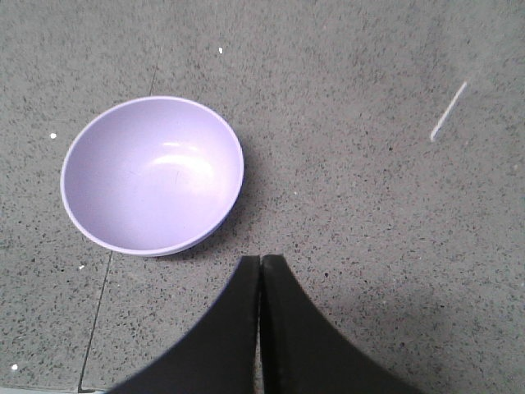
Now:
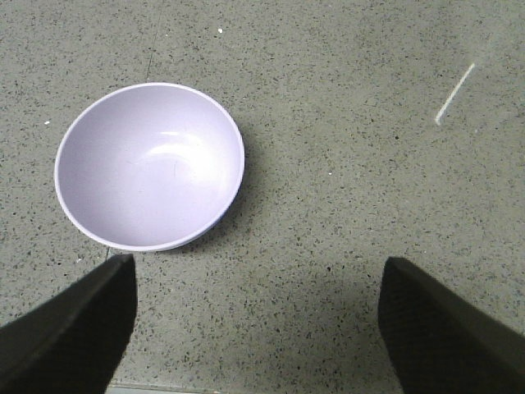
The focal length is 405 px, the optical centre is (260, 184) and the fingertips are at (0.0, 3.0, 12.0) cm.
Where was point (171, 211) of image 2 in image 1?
[173, 218]
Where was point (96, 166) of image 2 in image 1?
[100, 176]
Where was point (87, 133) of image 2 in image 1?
[92, 144]
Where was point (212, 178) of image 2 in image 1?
[212, 187]
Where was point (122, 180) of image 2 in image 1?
[126, 189]
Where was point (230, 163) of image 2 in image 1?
[230, 173]
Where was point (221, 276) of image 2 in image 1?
[221, 282]
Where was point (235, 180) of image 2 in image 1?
[234, 188]
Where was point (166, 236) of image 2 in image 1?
[168, 242]
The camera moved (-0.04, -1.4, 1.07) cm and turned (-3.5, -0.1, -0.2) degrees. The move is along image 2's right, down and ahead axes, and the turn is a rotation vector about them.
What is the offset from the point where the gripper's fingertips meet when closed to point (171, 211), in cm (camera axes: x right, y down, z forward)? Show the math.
Same point in image 1: (173, 218)
Lens distortion: small
Without the rotation = (173, 218) rotated by (3.5, 0.1, 0.2) degrees = (174, 193)
Shift in y = 193 - 211 = -18 px
Pixels from centre = 193 - 184 = 9 px
Depth = (focal length × move down - pixels from centre × move ahead) / shift = (405 × (-1.4) - 9 × 1.07) / (-18) = (-567 - 9.63) / (-18) = -576.63 / (-18) = 32.0 cm
Right of the camera = (x - centre x) × depth / focal length = (171 - 260) × 32.0 / 405 = -7.0 cm
Down from the camera = (y - centre y) × depth / focal length = (211 - 184) × 32.0 / 405 = 2.1 cm
Offset = (right, down, depth) - fingertips = (-7.0, 2.1, 32.0) - (0.0, 3.0, 12.0) = (-7.0, -0.9, 20.0) cm
Is that point where the fingertips would close? no
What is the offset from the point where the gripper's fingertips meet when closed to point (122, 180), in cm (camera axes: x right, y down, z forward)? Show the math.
Same point in image 1: (126, 189)
Lens distortion: small
Without the rotation = (126, 189) rotated by (3.5, 0.1, 0.2) degrees = (127, 164)
Shift in y = 164 - 180 = -16 px
Pixels from centre = 164 - 184 = -20 px
Depth = (focal length × move down - pixels from centre × move ahead) / shift = (405 × (-1.4) - (-20) × 1.07) / (-16) = (-567 - (-21.4)) / (-16) = -545.6 / (-16) = 34.1 cm
Right of the camera = (x - centre x) × depth / focal length = (122 - 260) × 34.1 / 405 = -11.6 cm
Down from the camera = (y - centre y) × depth / focal length = (180 - 184) × 34.1 / 405 = -0.3 cm
Offset = (right, down, depth) - fingertips = (-11.6, -0.3, 34.1) - (0.0, 3.0, 12.0) = (-11.6, -3.3, 22.1) cm
Is that point where the fingertips would close? no
